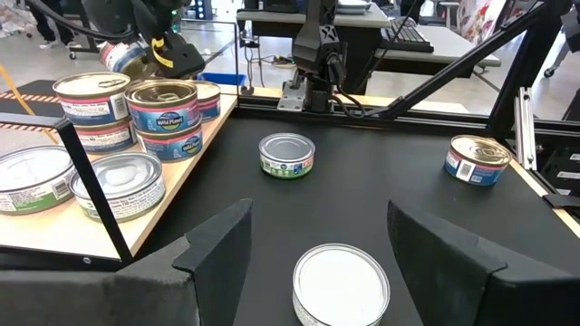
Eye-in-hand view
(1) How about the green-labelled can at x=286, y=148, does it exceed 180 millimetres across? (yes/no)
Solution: No.
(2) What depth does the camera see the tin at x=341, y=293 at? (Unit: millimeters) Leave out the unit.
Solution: 253
